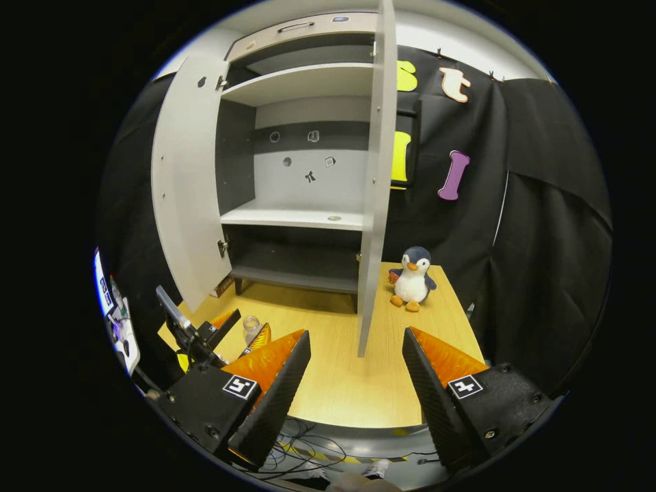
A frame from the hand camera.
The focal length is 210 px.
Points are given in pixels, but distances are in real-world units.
Measure the straight-line distance from the point at <487, 376> to the point at <430, 206>.
0.916 m.
Can you estimate how far the point at <342, 184> is from the point at <516, 198>?
0.839 m.
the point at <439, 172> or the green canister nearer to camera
Not found.
I'm trying to figure out if the plush penguin or the point at <197, 232> is closer to the camera. Which?
The point at <197, 232>.
Find the light wooden bench. Give the pixel, then the depth in meters.
<352, 383>, 0.379 m
